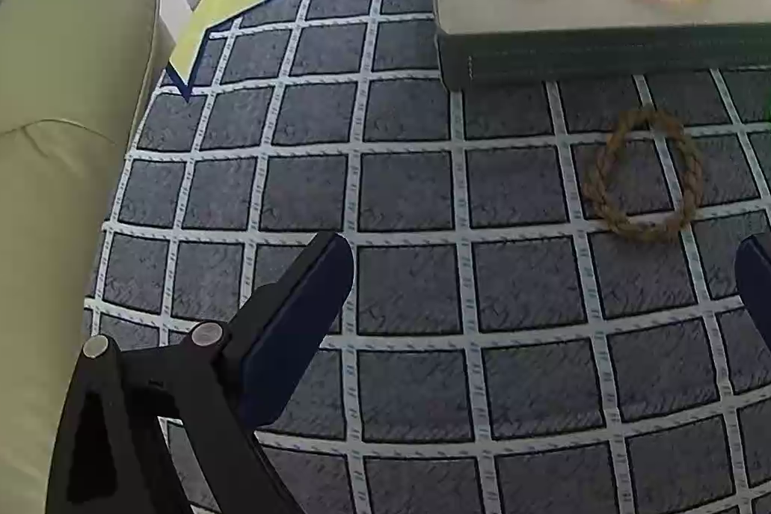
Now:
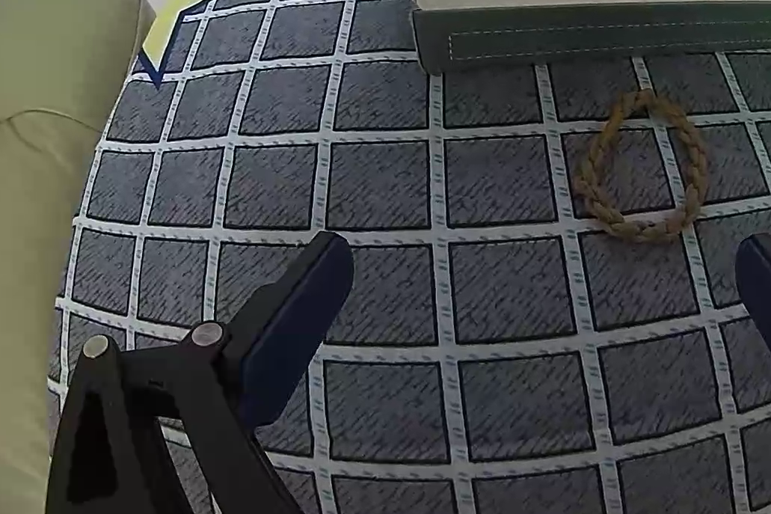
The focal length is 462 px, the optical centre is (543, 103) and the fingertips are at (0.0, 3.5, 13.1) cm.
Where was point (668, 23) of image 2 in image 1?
[667, 44]
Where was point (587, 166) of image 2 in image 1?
[594, 174]
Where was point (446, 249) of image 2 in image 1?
[469, 248]
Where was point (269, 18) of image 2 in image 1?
[295, 37]
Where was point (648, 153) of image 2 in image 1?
[650, 162]
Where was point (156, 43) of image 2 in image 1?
[184, 58]
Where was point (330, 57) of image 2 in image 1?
[356, 74]
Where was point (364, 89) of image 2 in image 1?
[390, 104]
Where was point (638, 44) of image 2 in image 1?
[639, 63]
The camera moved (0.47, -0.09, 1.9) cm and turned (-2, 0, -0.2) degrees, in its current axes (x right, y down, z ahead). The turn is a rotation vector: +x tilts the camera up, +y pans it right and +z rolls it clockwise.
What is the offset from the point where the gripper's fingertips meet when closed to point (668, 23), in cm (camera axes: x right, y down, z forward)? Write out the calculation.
Same point in image 1: (667, 44)
Lens distortion: small
With the camera's turn undone = (667, 44) rotated by (2, 0, 0.2) degrees = (668, 28)
Disparity in y = 28 - 23 = 5 px, too small to triangulate
Depth by eye ≈ 17.9 cm
Right of the camera ≈ 5.0 cm
Down from the camera ≈ -3.2 cm
Offset = (right, down, depth) - fingertips = (5.0, -3.2, 17.9) - (0.0, 3.5, 13.1) = (5.0, -6.7, 4.8) cm
Between the fingers? no
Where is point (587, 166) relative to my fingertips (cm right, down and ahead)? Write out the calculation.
Same point in image 1: (594, 174)
Lens distortion: small
With the camera's turn undone = (594, 174) rotated by (2, 0, 0.2) degrees = (594, 158)
Disparity in y = 158 - 166 = -8 px, too small to triangulate
Depth by eye ≈ 16.0 cm
Right of the camera = (x - centre x) × depth / focal length = (587 - 543) × 16.0 / 462 = 1.5 cm
Down from the camera = (y - centre y) × depth / focal length = (166 - 103) × 16.0 / 462 = 2.2 cm
Offset = (right, down, depth) - fingertips = (1.5, 2.2, 16.0) - (0.0, 3.5, 13.1) = (1.5, -1.3, 2.9) cm
Between the fingers? no
